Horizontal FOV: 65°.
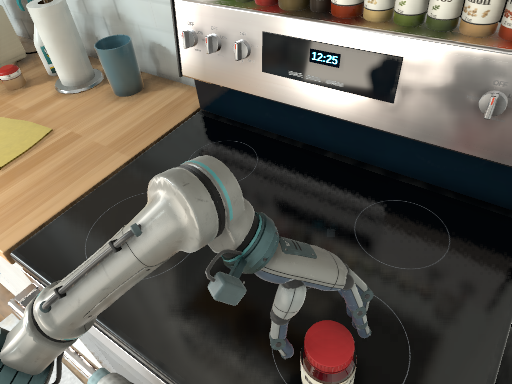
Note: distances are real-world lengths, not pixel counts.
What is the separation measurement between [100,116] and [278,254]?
846 mm

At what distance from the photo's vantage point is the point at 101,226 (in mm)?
776

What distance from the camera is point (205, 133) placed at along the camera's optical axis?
3.194 ft

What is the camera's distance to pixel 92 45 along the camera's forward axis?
1.330 meters

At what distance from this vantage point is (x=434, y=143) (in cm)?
67.2

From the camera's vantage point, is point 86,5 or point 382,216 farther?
point 86,5

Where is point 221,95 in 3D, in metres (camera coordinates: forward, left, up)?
(0.969, 0.083, 0.232)

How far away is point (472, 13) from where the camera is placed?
0.567m

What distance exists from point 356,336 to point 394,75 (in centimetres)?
41.1

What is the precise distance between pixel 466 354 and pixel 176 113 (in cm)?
82.6

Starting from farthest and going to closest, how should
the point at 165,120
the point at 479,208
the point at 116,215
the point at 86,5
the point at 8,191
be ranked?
the point at 86,5 → the point at 165,120 → the point at 8,191 → the point at 116,215 → the point at 479,208

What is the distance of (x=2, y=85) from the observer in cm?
127.4

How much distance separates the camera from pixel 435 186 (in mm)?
772

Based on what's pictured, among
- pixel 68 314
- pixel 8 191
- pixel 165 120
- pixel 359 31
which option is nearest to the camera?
pixel 68 314

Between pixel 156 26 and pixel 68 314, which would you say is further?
pixel 156 26

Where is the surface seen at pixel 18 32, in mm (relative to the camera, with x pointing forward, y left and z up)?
(1579, 930, 625)

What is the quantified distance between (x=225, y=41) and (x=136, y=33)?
1.515 ft

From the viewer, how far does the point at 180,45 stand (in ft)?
2.964

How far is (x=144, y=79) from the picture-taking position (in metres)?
1.213

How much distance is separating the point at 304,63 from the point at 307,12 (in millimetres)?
87

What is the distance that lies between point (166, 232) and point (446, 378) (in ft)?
1.357

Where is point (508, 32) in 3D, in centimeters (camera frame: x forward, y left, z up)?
(56.0, -35.1, 22.2)

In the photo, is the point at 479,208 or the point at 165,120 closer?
the point at 479,208
